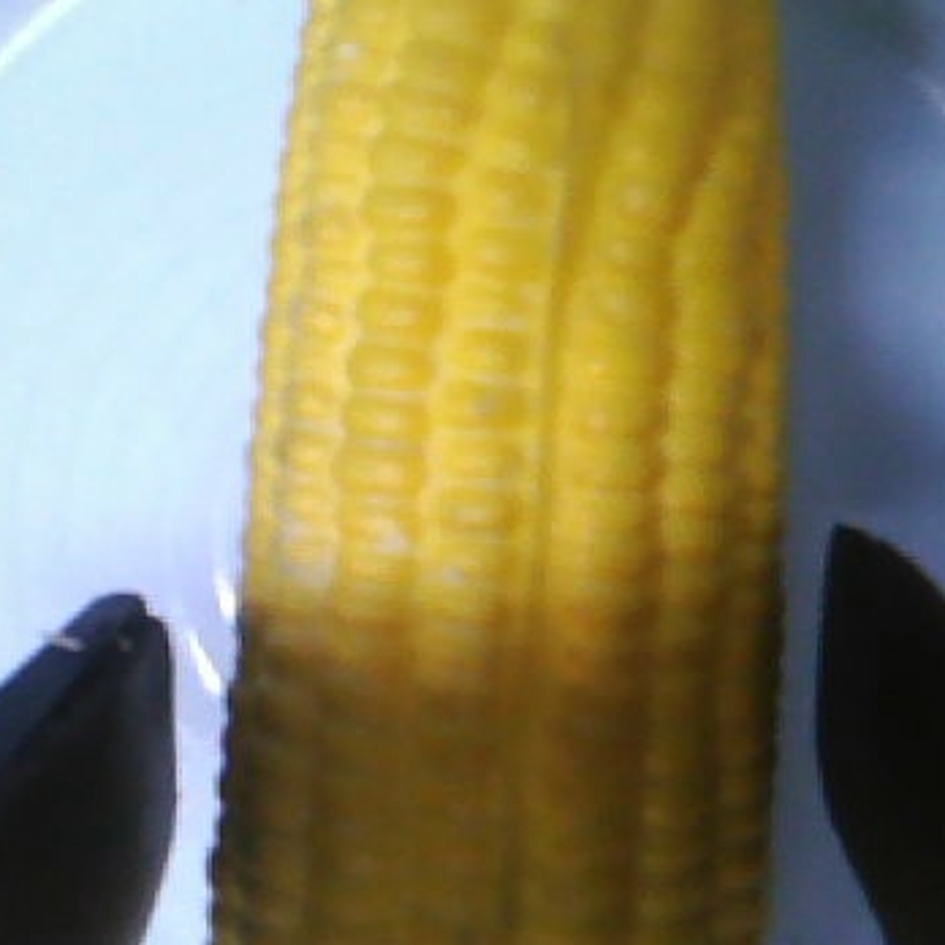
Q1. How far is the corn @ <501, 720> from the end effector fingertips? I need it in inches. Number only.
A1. 0.7

